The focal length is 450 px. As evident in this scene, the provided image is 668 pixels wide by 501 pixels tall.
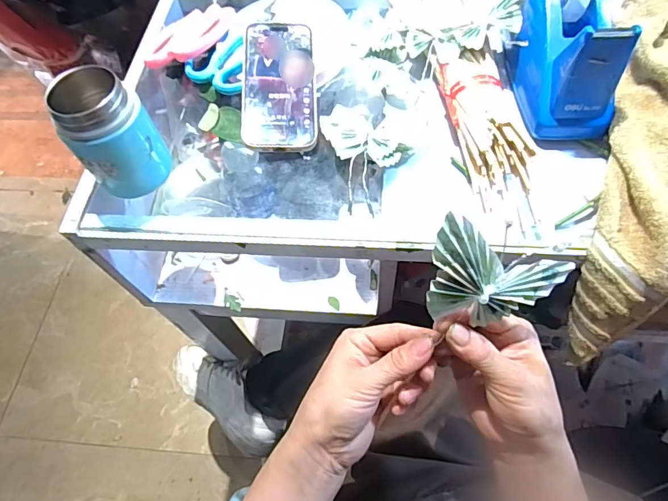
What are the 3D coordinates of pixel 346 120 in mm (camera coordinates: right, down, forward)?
(12, -129, 446)

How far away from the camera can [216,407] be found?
2.518ft

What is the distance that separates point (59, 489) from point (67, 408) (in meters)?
0.180

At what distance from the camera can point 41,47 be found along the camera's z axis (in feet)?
4.438

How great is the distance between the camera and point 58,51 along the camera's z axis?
1.376 meters

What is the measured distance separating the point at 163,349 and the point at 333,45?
3.016 feet

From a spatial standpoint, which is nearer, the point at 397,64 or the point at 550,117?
the point at 550,117

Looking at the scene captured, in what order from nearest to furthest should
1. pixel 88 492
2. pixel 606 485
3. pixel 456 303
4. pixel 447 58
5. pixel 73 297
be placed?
pixel 456 303 < pixel 447 58 < pixel 606 485 < pixel 88 492 < pixel 73 297

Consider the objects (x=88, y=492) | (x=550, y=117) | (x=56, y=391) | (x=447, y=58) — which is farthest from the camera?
(x=56, y=391)

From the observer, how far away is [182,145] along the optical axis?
1.996 ft

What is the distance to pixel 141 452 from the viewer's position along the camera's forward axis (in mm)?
1044

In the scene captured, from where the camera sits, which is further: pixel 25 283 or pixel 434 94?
pixel 25 283

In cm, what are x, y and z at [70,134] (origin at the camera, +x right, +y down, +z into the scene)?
(-21.3, -9.4, 36.5)

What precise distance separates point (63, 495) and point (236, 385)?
23.99 inches

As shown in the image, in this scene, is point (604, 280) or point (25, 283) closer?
point (604, 280)

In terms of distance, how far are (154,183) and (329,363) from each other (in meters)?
0.254

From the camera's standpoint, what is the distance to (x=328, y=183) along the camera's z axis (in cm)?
42.9

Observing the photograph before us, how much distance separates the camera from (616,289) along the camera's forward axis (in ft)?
1.221

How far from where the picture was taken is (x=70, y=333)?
1.198 m

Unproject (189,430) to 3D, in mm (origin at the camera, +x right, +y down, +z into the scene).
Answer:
(-338, 420, 1056)

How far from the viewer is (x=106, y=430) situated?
1.077m

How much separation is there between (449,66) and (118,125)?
31.5 centimetres

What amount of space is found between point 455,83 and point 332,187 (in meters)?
0.161
